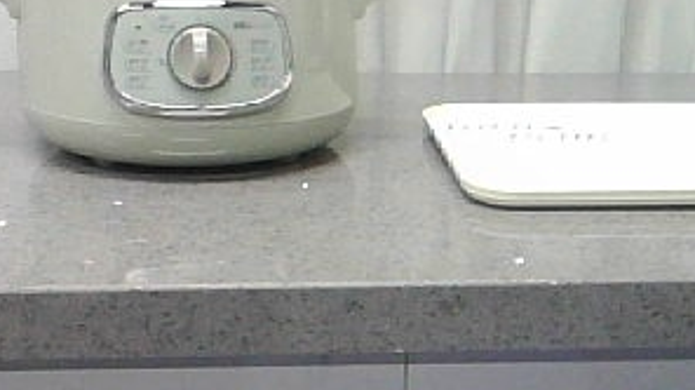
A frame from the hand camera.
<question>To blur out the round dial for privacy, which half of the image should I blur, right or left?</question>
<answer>left</answer>
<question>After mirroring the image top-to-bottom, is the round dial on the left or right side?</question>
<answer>left</answer>
